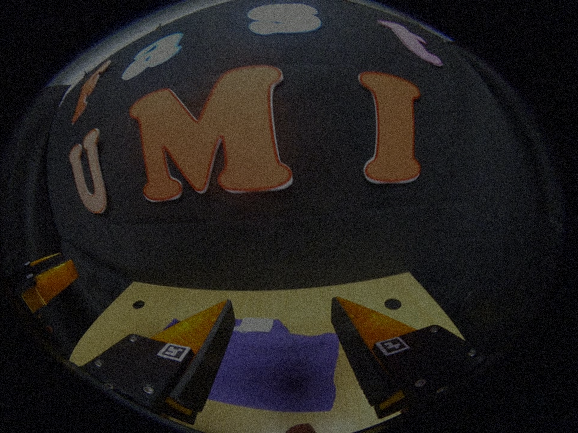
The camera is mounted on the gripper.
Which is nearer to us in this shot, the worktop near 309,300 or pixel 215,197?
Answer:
pixel 215,197
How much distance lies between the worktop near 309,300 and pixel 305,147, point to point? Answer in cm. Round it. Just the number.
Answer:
48
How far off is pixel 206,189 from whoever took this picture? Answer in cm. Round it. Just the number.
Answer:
39
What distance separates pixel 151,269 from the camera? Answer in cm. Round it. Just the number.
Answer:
51
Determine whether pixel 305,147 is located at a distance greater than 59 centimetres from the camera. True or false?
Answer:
false
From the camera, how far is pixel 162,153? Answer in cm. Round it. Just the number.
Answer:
33
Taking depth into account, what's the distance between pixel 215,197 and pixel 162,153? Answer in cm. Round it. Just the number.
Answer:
17
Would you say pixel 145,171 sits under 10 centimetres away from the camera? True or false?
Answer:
false
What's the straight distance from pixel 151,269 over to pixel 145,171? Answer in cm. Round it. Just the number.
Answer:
38
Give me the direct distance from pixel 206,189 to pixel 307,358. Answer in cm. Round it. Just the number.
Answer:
48
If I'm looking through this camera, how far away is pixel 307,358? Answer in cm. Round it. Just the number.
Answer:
32
